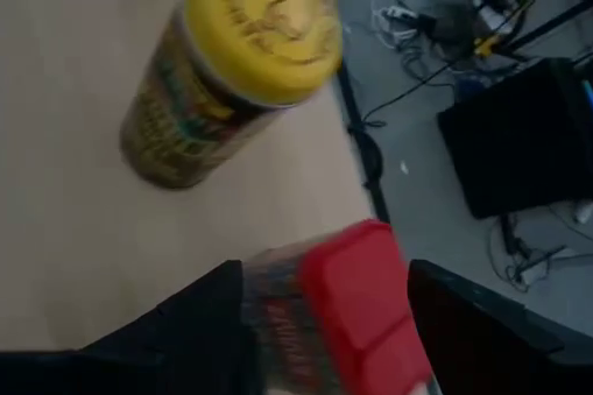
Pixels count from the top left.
- Euclidean distance, fingertips → the yellow-lidded jar (millimetres)? Number only.
= 64
